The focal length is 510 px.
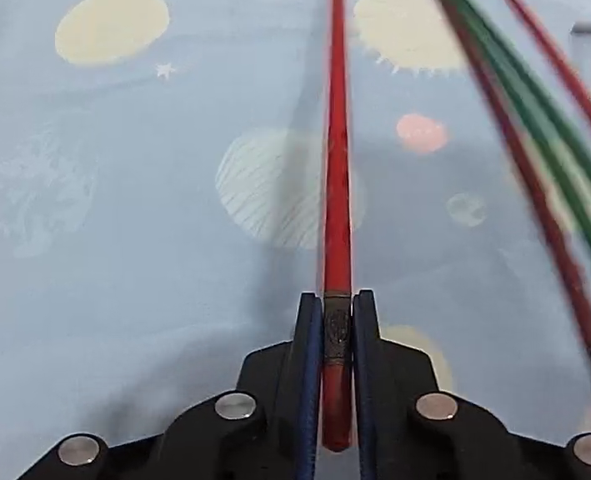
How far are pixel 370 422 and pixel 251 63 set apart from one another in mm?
152

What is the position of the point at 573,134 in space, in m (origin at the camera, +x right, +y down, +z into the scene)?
(0.116, -0.042, 0.190)

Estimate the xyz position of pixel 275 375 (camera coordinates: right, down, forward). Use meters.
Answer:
(-0.004, 0.026, 0.097)

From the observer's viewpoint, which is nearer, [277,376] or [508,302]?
[277,376]

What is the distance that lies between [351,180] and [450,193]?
0.116 ft

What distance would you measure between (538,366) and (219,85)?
15.0 cm

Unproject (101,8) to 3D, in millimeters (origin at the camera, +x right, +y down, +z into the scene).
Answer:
(-89, -100, 202)

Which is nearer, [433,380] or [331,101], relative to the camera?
[433,380]

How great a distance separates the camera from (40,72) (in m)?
0.182

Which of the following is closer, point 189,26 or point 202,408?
point 202,408

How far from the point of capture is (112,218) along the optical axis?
0.157 m

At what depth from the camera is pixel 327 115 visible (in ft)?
0.603

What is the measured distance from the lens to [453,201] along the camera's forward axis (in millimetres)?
172

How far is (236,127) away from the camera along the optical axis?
17.8 cm

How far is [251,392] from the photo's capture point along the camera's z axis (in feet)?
0.305

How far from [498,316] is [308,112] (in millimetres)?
99

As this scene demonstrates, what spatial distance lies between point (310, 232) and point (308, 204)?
0.010 metres

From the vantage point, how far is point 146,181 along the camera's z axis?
6.49 inches

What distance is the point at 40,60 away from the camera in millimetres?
185

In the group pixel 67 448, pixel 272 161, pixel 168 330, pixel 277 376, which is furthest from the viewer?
pixel 272 161

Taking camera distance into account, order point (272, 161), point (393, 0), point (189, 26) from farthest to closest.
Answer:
point (393, 0)
point (189, 26)
point (272, 161)

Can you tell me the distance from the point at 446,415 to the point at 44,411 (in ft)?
0.360

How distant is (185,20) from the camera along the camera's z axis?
20.2 cm
